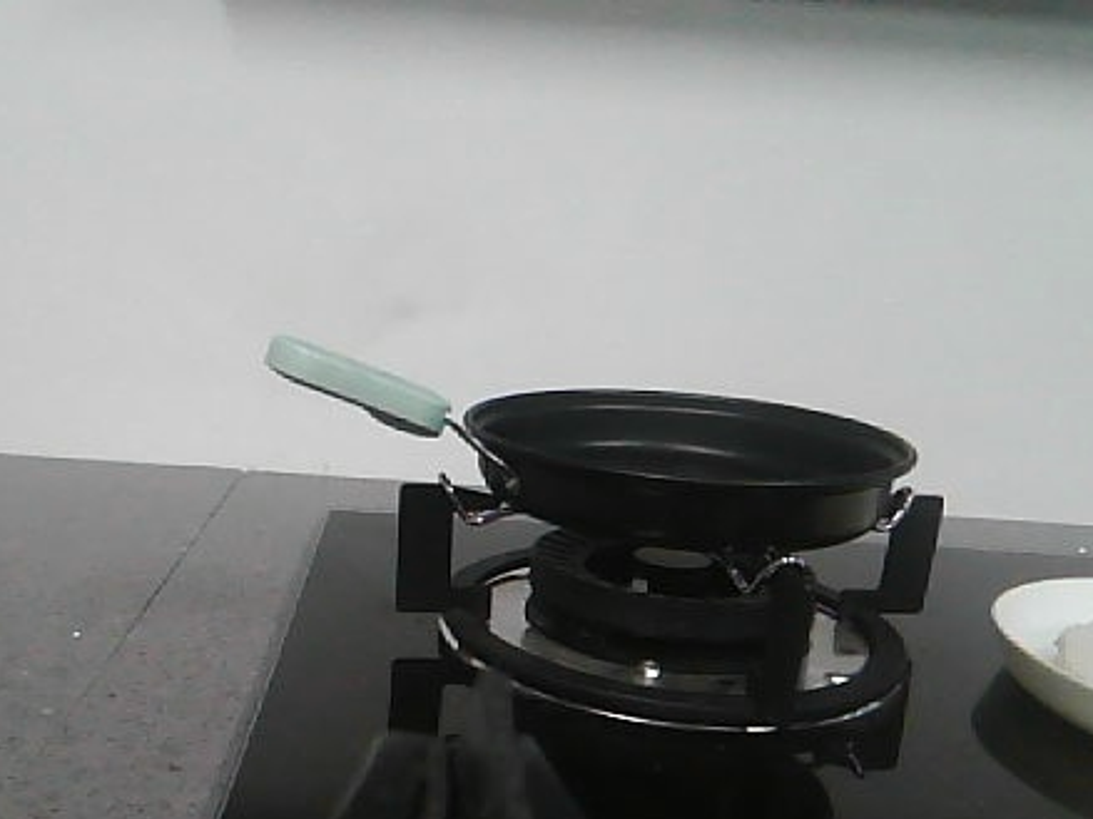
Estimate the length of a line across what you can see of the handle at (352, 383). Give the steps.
Real span ≈ 6.1 cm
Endpoints: (270, 348), (444, 422)
Span in pixels = sqrt((444 - 270)^2 + (422 - 348)^2) = 189 px
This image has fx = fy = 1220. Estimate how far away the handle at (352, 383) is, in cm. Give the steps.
Depth = focal length * real span / span in pixels = 1220 * 6.1 / 189 = 39.4 cm
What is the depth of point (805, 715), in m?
0.408
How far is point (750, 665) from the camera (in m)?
0.425
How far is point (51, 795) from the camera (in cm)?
34.5
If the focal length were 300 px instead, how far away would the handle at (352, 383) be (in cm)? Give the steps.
Depth = focal length * real span / span in pixels = 300 * 6.1 / 189 = 9.7 cm
